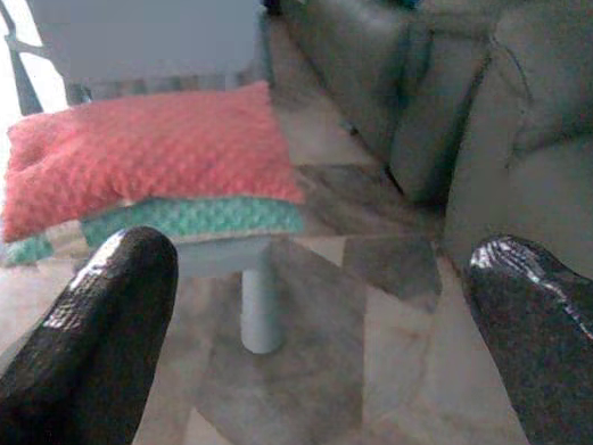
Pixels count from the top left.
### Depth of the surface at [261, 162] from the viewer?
Somewhere near 0.685 m.

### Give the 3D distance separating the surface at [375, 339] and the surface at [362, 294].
It's about 0.119 m.

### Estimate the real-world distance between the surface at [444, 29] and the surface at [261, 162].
I get 0.510 m.

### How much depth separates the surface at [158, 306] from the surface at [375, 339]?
It's 0.880 m deeper.

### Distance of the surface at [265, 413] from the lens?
Roughly 0.850 m.

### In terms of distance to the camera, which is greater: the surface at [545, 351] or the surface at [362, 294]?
The surface at [362, 294].

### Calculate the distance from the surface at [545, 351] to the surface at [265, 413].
Approximately 0.848 m.

